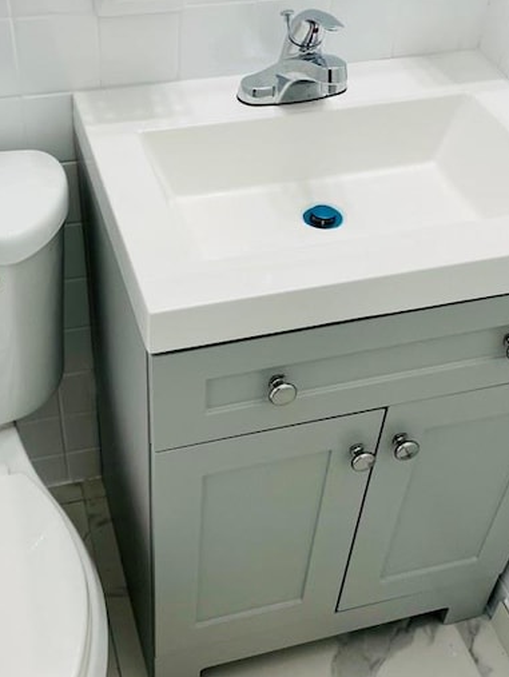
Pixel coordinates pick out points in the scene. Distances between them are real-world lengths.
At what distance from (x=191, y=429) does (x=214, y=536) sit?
228 millimetres

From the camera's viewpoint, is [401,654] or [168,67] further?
[401,654]

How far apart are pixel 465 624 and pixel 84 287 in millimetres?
884

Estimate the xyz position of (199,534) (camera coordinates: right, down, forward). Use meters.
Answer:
(-0.07, 0.26, 1.18)

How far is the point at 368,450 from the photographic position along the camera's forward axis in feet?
3.83

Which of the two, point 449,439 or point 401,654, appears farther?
point 401,654

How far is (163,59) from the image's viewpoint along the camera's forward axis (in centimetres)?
121

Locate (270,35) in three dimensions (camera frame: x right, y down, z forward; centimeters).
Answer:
(2, -43, 124)

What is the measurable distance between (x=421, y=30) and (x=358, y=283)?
539 mm

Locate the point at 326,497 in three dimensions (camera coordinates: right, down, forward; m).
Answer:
(0.10, 0.22, 1.21)

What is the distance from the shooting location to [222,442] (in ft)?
3.49

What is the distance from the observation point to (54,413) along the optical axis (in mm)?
1571

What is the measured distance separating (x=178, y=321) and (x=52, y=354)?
42 centimetres

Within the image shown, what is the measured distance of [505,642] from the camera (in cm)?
155

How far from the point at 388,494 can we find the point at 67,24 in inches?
30.2

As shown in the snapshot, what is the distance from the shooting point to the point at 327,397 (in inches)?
42.4

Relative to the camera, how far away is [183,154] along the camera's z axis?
117cm

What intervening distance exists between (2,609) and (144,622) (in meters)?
0.39

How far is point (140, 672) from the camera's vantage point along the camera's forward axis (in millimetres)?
1465

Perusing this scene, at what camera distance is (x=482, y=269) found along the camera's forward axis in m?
1.00

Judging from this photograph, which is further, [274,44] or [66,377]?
[66,377]
